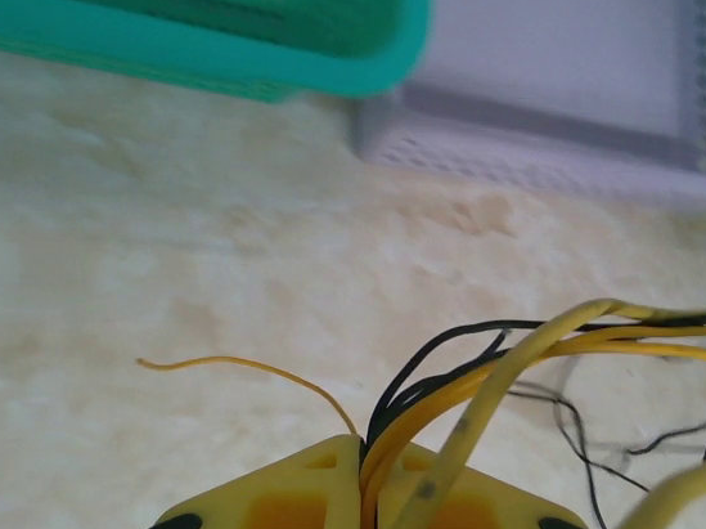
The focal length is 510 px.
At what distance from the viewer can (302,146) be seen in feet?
0.93

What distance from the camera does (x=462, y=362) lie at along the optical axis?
0.29 metres

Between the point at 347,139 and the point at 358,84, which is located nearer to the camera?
the point at 358,84

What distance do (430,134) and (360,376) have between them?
0.14 meters

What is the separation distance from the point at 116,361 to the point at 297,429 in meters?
0.10

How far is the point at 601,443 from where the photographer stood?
31.2cm

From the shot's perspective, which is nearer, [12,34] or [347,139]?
[12,34]

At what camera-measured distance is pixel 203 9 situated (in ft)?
0.90

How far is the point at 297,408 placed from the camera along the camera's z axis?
265mm

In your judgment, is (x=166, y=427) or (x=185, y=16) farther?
(x=185, y=16)

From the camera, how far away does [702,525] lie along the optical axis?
0.33 meters

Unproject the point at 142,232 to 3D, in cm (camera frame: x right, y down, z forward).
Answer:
(-10.5, -1.6, 25.5)

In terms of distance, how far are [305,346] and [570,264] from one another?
0.585ft

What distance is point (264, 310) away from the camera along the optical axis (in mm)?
266

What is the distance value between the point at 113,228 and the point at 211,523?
22.0 cm

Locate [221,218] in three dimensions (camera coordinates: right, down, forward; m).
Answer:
(-0.068, -0.024, 0.266)

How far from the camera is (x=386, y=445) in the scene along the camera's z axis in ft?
0.25

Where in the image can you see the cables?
(471, 371)
